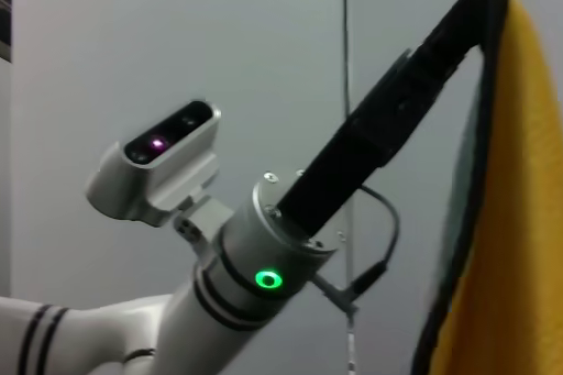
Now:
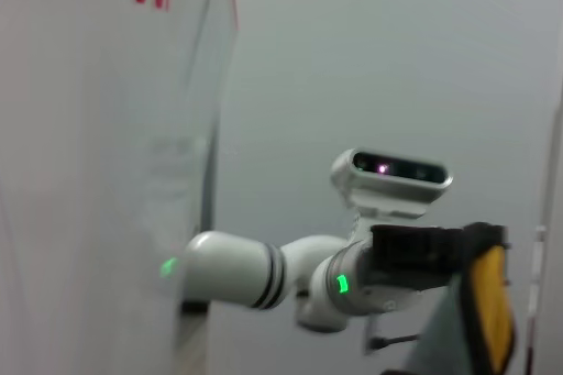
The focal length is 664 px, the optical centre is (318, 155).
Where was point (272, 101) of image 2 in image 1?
[58, 162]
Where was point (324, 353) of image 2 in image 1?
out of view
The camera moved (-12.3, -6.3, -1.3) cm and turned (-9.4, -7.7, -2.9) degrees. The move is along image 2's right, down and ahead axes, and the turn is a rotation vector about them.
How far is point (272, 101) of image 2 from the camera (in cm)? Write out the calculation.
Match in image 1: (58, 162)
Lens distortion: small
Corrected for the turn = (58, 162) rotated by (9.4, 7.7, 2.9) degrees = (157, 43)
Parallax in x = 157 − 272 = -115 px
Pixels from centre = 157 − 318 = -161 px
Depth = (focal length × move right − pixels from centre × move ahead) / parallax = (664 × (-12.3) − (-161) × (-1.3)) / (-115) = (-8167.2 − 209.3) / (-115) = -8376.5 / (-115) = 72.8 cm
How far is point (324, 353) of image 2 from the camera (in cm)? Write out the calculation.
Match in image 1: out of view, so can't triangulate
Depth ≈ 77.0 cm
